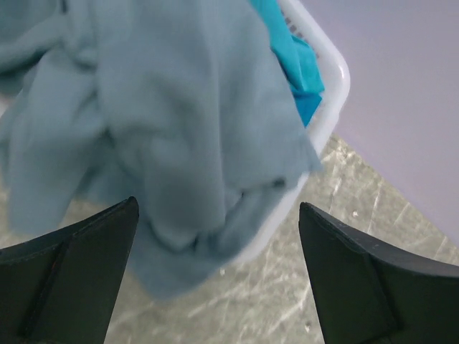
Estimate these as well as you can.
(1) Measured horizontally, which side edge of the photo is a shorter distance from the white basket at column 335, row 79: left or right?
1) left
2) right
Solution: 2
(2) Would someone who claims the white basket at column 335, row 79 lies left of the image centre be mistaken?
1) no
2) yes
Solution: 2
